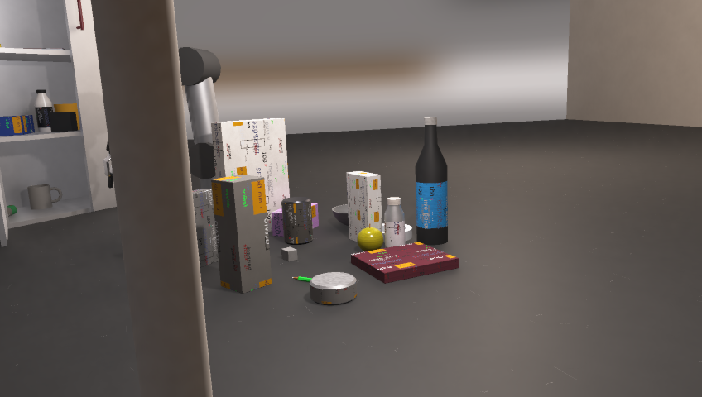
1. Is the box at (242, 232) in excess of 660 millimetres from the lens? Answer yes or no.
yes
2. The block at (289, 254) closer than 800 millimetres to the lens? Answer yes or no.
no
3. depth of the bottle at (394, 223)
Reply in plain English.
Depth: 1207 millimetres.
